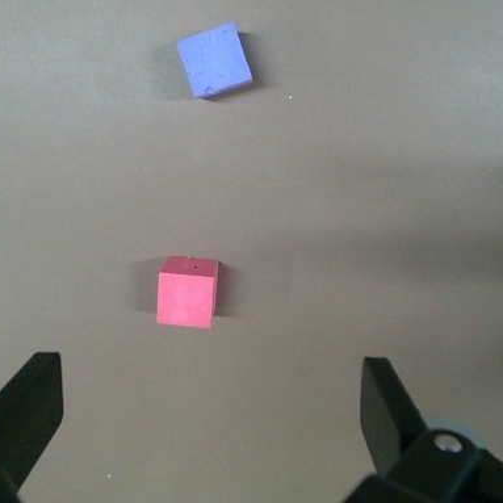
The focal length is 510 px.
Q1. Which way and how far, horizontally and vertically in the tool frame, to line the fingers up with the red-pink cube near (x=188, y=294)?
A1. Go 5.0 centimeters left and 8.0 centimeters down.

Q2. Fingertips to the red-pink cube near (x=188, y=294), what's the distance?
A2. Distance is 38.8 centimeters.

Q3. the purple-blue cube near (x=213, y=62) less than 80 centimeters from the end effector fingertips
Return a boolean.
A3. True

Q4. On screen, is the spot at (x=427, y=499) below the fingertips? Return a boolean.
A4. True.

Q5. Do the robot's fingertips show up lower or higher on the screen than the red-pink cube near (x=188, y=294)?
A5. The robot's fingertips are lower in the image.

